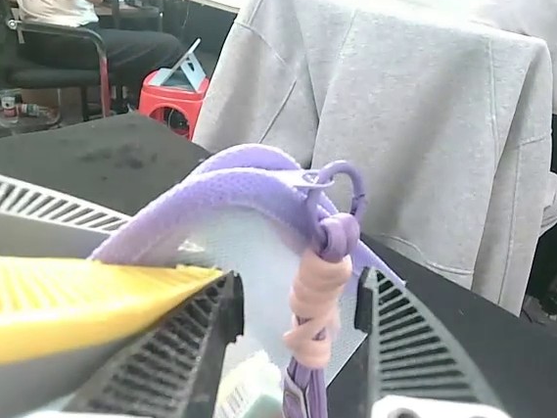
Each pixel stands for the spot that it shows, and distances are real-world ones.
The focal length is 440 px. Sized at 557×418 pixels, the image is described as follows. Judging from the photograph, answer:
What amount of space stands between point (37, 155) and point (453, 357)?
1.892 feet

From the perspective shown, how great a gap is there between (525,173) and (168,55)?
1.343 meters

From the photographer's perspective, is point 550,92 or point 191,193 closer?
point 191,193

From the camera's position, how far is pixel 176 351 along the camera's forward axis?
0.093 m

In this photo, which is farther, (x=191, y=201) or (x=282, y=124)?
(x=282, y=124)

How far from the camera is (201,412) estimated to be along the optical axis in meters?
0.091

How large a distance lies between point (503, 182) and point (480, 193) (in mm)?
40

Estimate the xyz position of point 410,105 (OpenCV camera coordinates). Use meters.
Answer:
(0.161, -0.126, 0.541)

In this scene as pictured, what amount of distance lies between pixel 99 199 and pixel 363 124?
1.097 ft

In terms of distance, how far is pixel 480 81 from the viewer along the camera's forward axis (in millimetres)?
508

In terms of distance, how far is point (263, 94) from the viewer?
63.1 cm

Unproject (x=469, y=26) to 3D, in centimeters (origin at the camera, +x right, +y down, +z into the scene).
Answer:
(21.3, -20.3, 49.7)

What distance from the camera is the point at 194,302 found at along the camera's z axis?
10.7 cm

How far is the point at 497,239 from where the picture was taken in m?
0.583

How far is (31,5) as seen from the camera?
137.9cm

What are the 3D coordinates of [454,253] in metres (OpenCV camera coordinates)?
(0.228, 0.057, 0.576)

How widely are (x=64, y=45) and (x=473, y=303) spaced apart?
1.420 m

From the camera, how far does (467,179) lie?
0.544 m

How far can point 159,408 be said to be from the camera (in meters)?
0.080

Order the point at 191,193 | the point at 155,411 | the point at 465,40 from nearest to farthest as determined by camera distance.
1. the point at 155,411
2. the point at 191,193
3. the point at 465,40

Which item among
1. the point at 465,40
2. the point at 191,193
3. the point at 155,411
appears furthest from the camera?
the point at 465,40

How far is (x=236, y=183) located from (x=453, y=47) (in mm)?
475

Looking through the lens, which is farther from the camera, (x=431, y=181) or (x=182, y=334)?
(x=431, y=181)
